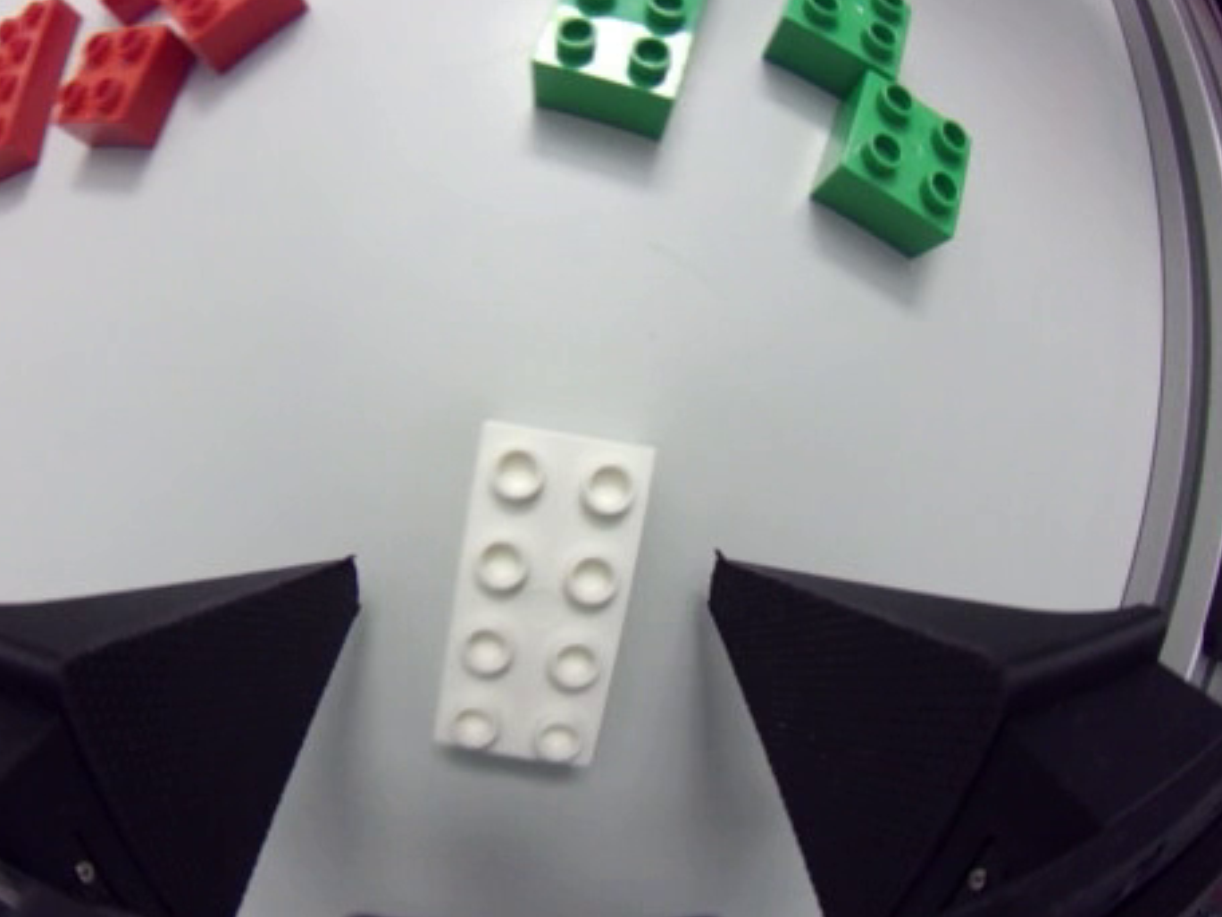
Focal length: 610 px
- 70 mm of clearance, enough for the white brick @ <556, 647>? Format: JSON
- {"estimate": true}
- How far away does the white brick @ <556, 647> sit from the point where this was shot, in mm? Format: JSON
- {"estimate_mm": 101}
